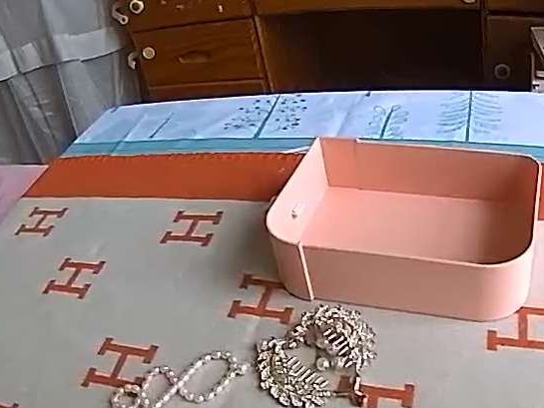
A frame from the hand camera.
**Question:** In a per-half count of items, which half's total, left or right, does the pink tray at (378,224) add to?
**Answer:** right

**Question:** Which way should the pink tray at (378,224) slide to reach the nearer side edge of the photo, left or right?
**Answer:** right

